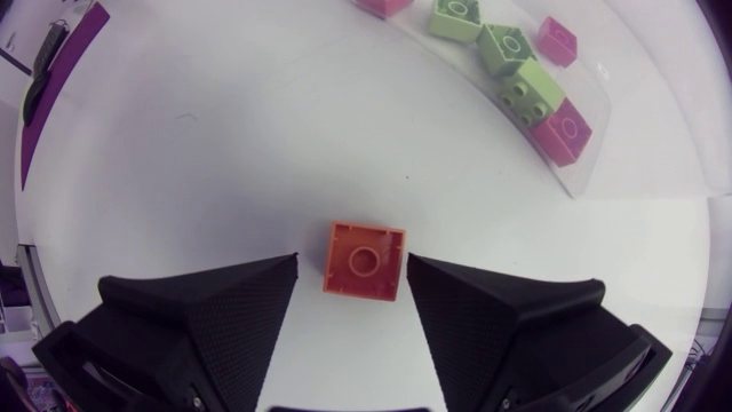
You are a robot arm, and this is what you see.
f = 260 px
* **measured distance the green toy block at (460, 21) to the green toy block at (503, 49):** 3.2 cm
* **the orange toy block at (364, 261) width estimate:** 3.1 cm
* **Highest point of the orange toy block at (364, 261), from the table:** 2.2 cm
